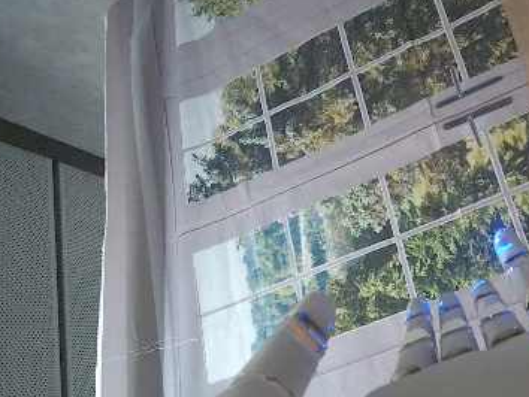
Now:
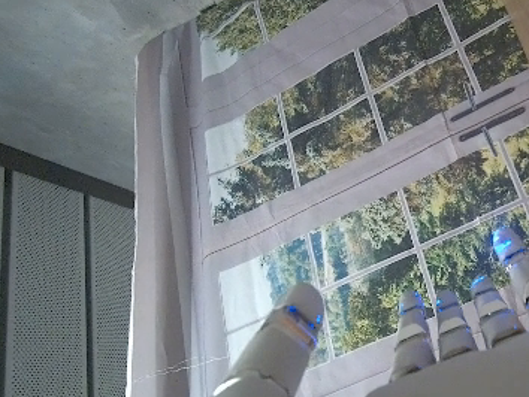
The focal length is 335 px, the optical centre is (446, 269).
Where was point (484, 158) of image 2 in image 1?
[469, 149]
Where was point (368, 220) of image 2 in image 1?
[348, 206]
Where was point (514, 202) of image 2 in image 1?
[496, 195]
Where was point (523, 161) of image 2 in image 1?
[507, 154]
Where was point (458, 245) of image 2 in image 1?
[438, 236]
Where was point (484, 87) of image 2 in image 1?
[472, 73]
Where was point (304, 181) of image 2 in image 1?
[283, 162]
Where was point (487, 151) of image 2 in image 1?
[472, 141]
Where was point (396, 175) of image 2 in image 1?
[378, 161]
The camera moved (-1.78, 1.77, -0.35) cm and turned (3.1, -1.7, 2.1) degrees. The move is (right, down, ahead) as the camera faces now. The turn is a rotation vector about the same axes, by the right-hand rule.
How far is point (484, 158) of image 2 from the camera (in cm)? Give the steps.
Same point in image 1: (469, 149)
Lens distortion: small, but non-square pixels can throw off triangulation
Depth by eye ≈ 59.1 cm
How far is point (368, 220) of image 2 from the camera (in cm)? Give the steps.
Same point in image 1: (348, 206)
Lens distortion: small
With the camera's turn undone = (348, 206) rotated by (-3.1, 1.7, -2.1) degrees = (358, 228)
Shift in x = 358 − 368 = -10 px
Pixels from centre = 358 − 446 = -88 px
Depth = (focal length × move right − pixels from centre × move ahead) / shift = (335 × (-1.78) − (-88) × (-0.35)) / (-10) = (-596.3 − 30.8) / (-10) = -627.1 / (-10) = 62.7 cm
